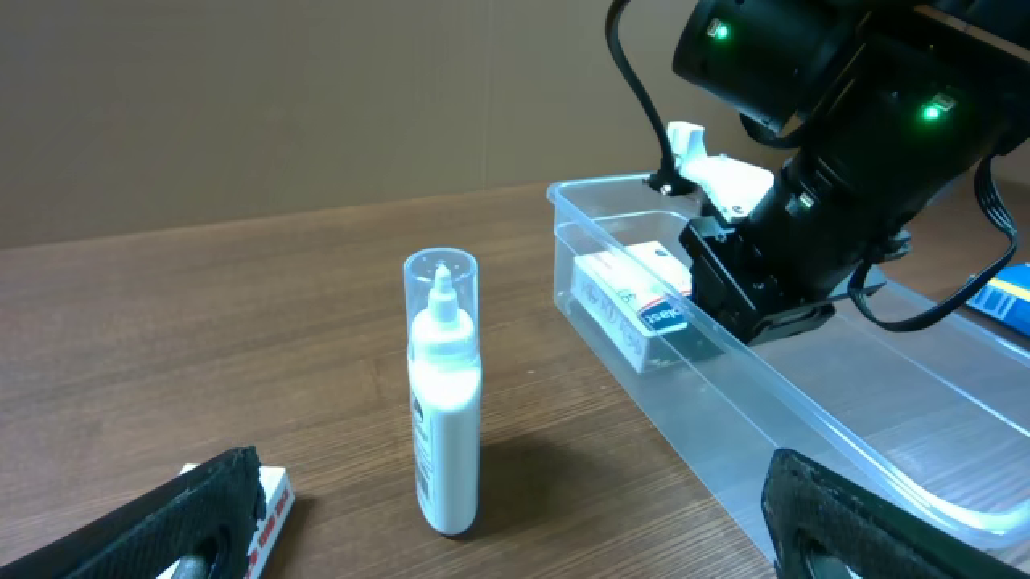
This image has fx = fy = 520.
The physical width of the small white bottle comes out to 3 cm.
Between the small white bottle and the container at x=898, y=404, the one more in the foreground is the small white bottle.
